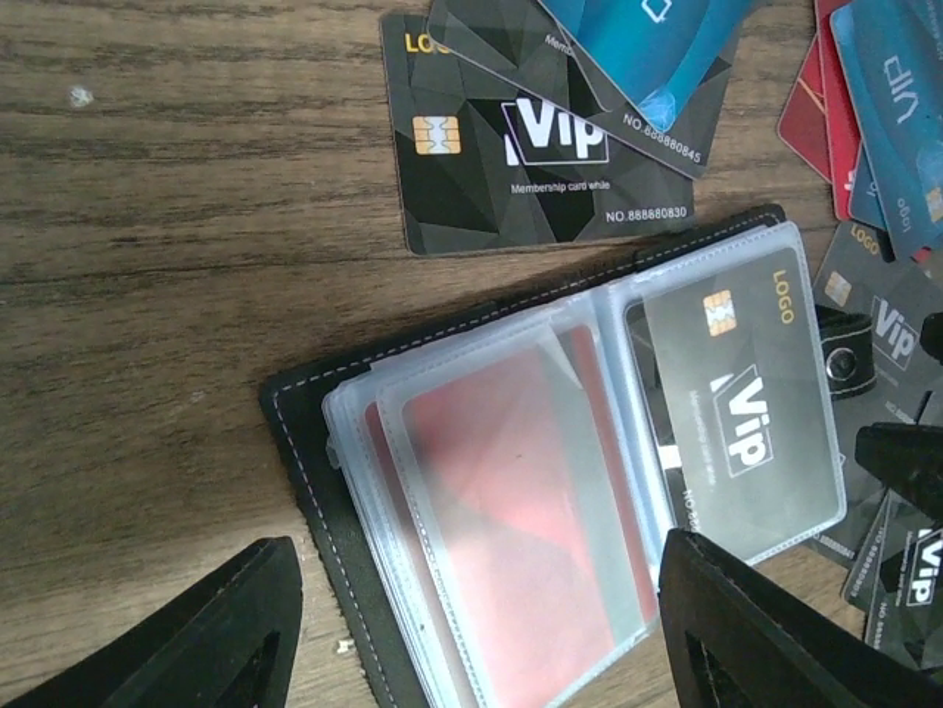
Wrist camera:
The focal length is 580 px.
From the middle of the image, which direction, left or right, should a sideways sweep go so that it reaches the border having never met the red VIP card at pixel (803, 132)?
Left
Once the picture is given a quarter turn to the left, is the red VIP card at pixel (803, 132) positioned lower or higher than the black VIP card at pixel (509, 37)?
Higher
